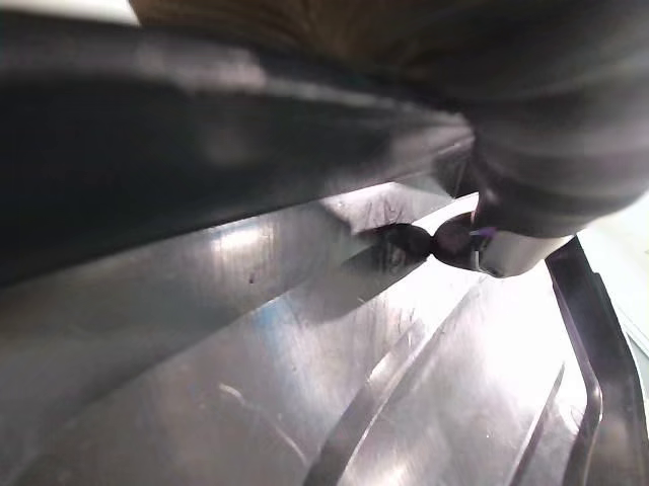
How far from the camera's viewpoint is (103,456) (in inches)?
3.49

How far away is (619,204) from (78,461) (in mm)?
156

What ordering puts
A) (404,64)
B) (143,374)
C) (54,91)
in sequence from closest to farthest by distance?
(54,91), (404,64), (143,374)

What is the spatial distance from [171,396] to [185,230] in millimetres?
67

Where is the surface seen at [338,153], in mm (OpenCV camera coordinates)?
(1, -25, 74)

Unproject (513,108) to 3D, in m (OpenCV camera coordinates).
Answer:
(0.034, -0.027, 0.057)

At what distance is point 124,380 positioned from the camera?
3.20 inches

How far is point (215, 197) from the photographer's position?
0.204ft

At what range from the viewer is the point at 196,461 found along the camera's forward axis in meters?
0.10

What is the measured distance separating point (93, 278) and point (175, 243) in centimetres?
1.7

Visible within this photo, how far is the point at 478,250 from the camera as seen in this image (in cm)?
9.5

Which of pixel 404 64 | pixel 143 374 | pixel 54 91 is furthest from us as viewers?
pixel 143 374

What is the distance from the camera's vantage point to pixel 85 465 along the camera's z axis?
0.285 feet

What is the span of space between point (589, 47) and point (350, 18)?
1.48 inches

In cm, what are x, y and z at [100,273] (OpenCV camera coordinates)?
(-4.9, 0.4, 6.4)

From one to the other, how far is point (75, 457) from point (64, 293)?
0.06 m

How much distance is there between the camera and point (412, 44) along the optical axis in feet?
0.18

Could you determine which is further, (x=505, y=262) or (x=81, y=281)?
(x=505, y=262)

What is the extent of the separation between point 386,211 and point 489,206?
2.9cm

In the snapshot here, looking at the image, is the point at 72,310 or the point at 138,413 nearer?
the point at 72,310

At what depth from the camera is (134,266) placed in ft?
0.22

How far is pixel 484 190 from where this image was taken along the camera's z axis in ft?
0.28

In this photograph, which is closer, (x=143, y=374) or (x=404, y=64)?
(x=404, y=64)
